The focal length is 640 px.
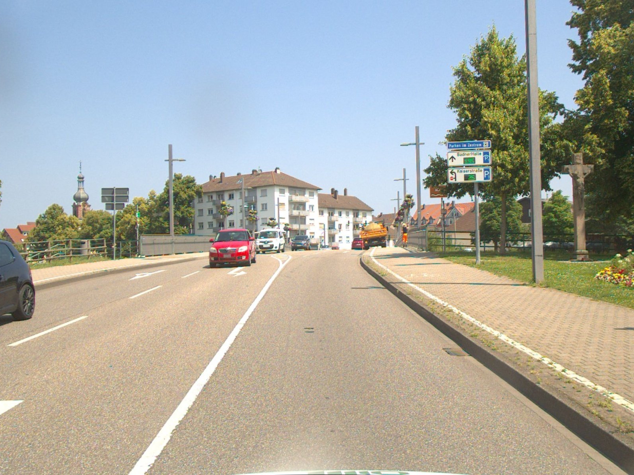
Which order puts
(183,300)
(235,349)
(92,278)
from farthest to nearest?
(92,278) > (183,300) > (235,349)

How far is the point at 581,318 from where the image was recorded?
9.62m

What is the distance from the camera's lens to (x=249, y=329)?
1002 cm

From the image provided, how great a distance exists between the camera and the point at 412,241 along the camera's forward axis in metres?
45.3

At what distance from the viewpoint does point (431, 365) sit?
757 centimetres

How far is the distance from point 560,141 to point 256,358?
21.4 metres

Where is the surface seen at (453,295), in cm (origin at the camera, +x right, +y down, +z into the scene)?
(286, 117, 1343)

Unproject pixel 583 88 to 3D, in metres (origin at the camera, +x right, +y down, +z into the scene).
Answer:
(10.76, -5.73, 25.64)

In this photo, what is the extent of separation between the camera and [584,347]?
764 centimetres

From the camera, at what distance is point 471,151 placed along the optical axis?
22083 mm

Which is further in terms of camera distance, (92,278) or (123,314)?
(92,278)

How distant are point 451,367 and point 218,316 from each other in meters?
5.29

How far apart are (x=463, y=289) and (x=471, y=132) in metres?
13.7

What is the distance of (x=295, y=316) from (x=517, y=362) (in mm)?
5365

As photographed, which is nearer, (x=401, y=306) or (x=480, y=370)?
(x=480, y=370)

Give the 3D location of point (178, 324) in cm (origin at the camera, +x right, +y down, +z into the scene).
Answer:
(-230, 138, 1064)

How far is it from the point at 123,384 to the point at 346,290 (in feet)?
33.3

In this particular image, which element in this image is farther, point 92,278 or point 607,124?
point 607,124

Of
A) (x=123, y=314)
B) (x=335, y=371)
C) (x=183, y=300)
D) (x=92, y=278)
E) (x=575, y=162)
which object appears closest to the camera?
(x=335, y=371)

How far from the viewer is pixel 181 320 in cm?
1125

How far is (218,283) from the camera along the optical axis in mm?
18402

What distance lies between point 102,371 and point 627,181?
23.9 metres

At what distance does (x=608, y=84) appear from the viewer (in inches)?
991
